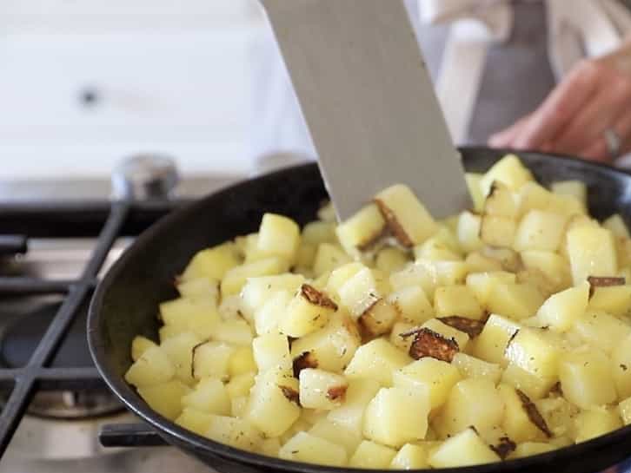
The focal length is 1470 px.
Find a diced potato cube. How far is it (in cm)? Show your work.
Position in the image: (462, 451)
Endpoints: (428, 457), (491, 449)
Span in pixels = √((491 - 428)² + (457 - 449)²) = 64 px
Actual span ≈ 2.7 cm
Distance = focal length × actual span / span in pixels = 1470 × 2.7 / 64 = 62.0 cm
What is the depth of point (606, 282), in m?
0.709
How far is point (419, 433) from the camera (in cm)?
62.8
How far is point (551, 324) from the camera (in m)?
0.691
